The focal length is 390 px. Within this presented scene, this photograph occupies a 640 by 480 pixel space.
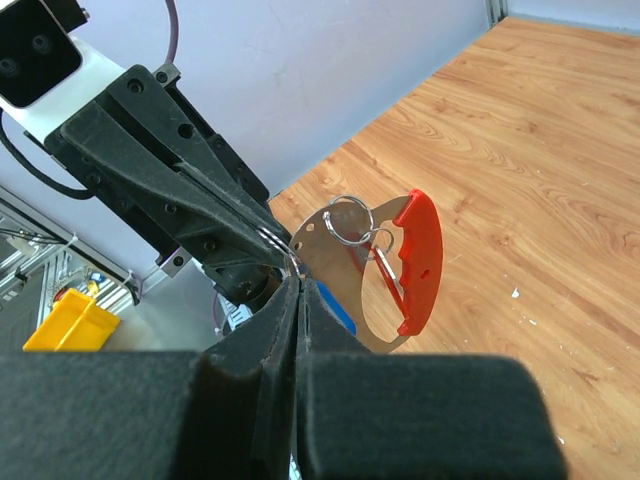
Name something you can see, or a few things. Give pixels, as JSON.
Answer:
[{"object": "keyring", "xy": [371, 237]}]

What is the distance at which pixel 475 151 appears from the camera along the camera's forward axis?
65.1 centimetres

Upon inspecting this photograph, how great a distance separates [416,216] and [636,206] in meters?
0.464

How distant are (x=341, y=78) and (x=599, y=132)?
475mm

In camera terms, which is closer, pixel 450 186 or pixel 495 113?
pixel 450 186

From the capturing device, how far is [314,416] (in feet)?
0.102

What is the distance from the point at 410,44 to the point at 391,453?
0.942m

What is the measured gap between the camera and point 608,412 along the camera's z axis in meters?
0.374

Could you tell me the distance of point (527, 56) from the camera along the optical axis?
73.4 cm

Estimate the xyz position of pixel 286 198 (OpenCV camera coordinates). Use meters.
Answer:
(-0.063, -0.081, 0.805)

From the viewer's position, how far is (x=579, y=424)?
37.8 centimetres

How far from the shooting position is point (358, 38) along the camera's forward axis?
783 millimetres

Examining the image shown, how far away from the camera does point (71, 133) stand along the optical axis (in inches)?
6.93

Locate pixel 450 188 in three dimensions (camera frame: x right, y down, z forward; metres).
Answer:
(0.216, -0.079, 0.628)

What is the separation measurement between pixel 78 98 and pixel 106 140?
0.034m

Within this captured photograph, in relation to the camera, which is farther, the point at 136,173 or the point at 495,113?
the point at 495,113

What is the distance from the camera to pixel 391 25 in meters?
0.799

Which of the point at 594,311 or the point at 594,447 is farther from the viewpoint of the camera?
the point at 594,311
